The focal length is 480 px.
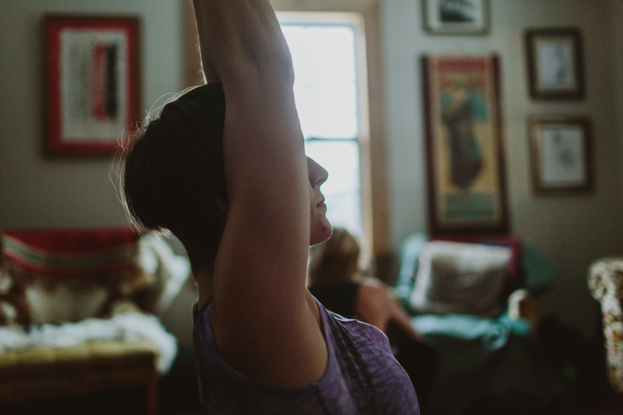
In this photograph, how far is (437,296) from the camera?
107 inches

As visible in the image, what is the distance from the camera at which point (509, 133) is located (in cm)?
356

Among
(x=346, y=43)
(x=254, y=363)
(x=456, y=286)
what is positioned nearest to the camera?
(x=254, y=363)

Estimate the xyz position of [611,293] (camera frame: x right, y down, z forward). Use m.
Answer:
(0.97, 0.28, 1.56)

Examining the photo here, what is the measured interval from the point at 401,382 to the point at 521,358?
6.95ft

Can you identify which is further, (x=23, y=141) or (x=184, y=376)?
(x=23, y=141)

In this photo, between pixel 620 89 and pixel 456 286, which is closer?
pixel 456 286

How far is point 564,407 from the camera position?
229 centimetres

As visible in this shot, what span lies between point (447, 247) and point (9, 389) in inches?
90.5

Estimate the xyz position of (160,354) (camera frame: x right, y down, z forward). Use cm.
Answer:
(-67, 65, 213)

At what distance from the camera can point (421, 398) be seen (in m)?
1.23

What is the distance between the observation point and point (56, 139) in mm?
3096

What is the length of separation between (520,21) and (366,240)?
2.01 metres

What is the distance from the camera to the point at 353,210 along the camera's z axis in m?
3.48

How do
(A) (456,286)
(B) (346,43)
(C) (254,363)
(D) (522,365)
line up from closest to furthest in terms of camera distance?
(C) (254,363) < (D) (522,365) < (A) (456,286) < (B) (346,43)

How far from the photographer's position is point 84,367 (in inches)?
78.1

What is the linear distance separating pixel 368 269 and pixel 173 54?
1937 millimetres

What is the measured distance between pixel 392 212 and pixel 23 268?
2287 mm

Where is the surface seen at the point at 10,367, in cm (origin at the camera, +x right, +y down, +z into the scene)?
(-120, 64, 192)

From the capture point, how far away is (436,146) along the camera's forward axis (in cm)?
347

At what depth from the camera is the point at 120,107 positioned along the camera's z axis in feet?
10.4

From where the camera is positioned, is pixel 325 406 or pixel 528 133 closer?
pixel 325 406

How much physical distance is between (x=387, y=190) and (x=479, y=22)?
1.42 metres
